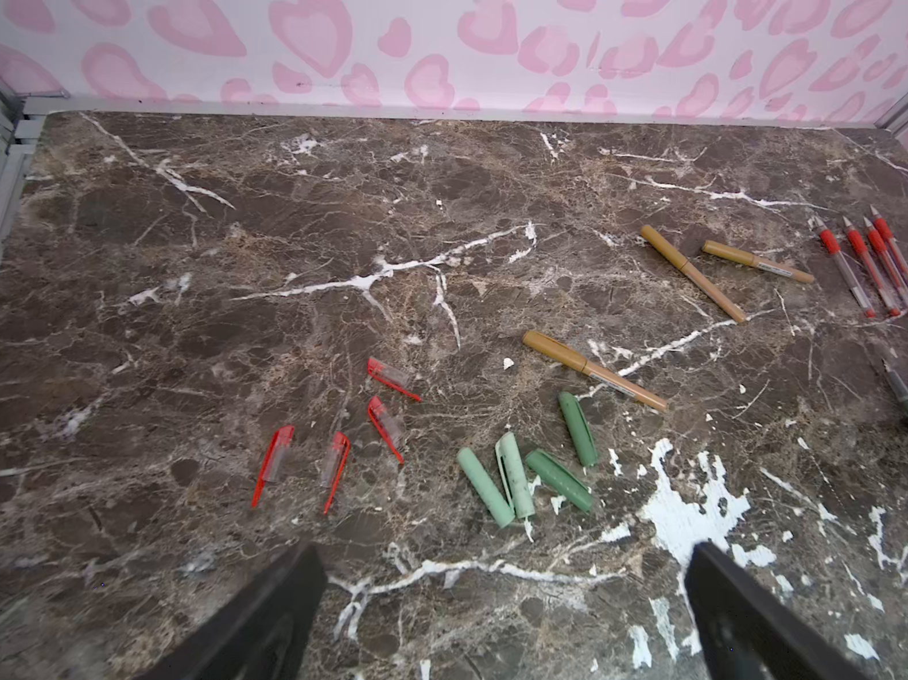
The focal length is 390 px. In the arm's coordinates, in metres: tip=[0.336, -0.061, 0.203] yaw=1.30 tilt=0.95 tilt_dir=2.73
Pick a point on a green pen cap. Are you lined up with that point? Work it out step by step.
Green pen cap: at (543, 464)
Spot straight below the gripper: (442, 559)
Gap right in the image: about 0.072 m
Gap up in the image: about 0.059 m
Image right, in the arm's axes = (cos(yaw), sin(yaw)) = (cos(1.30), sin(1.30)) = (0.267, 0.964)
Image up, in the arm's axes = (-sin(yaw), cos(yaw)) = (-0.964, 0.267)
Move = gap right * image right + gap up * image up = 0.072 * (0.267, 0.964) + 0.059 * (-0.964, 0.267) = (-0.038, 0.085) m
Target = tip + move = (0.336, -0.061) + (-0.038, 0.085) = (0.298, 0.024) m
Length of the move = sqrt((-0.038)^2 + 0.085^2) = 0.093 m
Lined up (within 0.02 m)? 0.093 >= 0.02, so no
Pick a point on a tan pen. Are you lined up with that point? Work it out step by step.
Tan pen: at (650, 233)
Spot straight below the gripper: (442, 559)
Gap right in the image: about 0.206 m
Gap up in the image: about 0.291 m
Image right, in the arm's axes = (cos(yaw), sin(yaw)) = (cos(1.30), sin(1.30)) = (0.267, 0.964)
Image up, in the arm's axes = (-sin(yaw), cos(yaw)) = (-0.964, 0.267)
Move = gap right * image right + gap up * image up = 0.206 * (0.267, 0.964) + 0.291 * (-0.964, 0.267) = (-0.226, 0.276) m
Target = tip + move = (0.336, -0.061) + (-0.226, 0.276) = (0.110, 0.215) m
Length of the move = sqrt((-0.226)^2 + 0.276^2) = 0.357 m
Lined up (within 0.02 m)? 0.357 >= 0.02, so no
